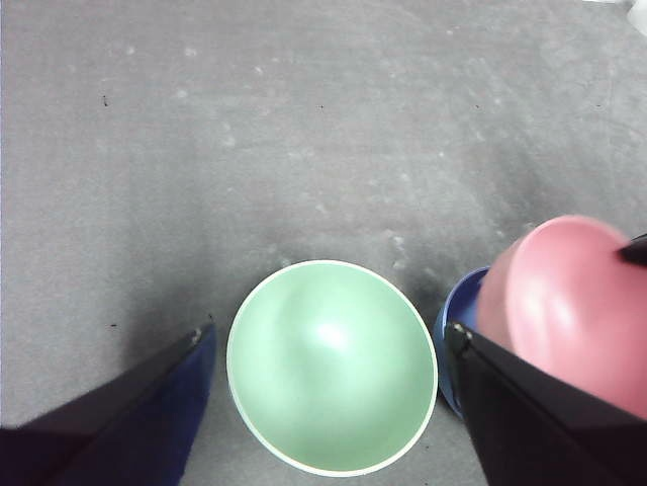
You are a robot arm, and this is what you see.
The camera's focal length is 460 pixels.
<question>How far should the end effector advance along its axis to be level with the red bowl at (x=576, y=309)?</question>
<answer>193 mm</answer>
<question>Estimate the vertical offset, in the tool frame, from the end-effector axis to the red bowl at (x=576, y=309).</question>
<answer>Down by 96 mm</answer>
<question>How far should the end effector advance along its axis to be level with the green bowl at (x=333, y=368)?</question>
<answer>205 mm</answer>
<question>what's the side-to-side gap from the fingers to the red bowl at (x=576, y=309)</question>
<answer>Right by 185 mm</answer>
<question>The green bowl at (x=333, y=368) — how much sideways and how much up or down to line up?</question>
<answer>Right by 1 mm; down by 158 mm</answer>
